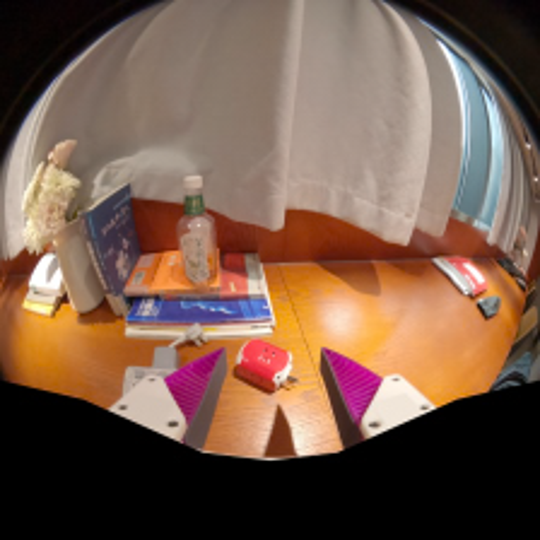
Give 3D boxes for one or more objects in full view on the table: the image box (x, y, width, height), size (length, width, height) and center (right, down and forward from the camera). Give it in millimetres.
1. red and white box: [234, 340, 58, 53]; [76, 53, 56]; [-9, 148, 292] mm

